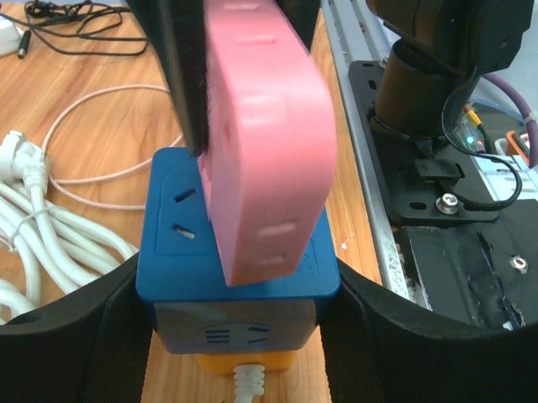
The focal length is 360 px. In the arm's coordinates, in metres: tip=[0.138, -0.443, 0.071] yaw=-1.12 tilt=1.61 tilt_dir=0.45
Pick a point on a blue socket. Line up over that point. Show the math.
Blue socket: at (175, 220)
Spot straight below the gripper: (243, 317)
Offset right in the image ~ -0.019 m
Offset up in the image ~ -0.015 m, ignoring height (the point only appears above the landing spot because of the viewpoint)
Image right, in the arm's axes = (cos(yaw), sin(yaw)) = (cos(-1.12), sin(-1.12)) = (0.436, -0.900)
Image up, in the arm's axes = (-sin(yaw), cos(yaw)) = (0.900, 0.436)
Move = offset right * image right + offset up * image up = -0.019 * (0.436, -0.900) + (-0.015) * (0.900, 0.436) = (-0.022, 0.011) m
New position = tip + move = (0.138, -0.443) + (-0.022, 0.011) = (0.116, -0.432) m
Distance to move = sqrt((-0.022)**2 + 0.011**2) = 0.025 m
Lined up before the move (within 0.02 m)? 0.025 >= 0.02, so no
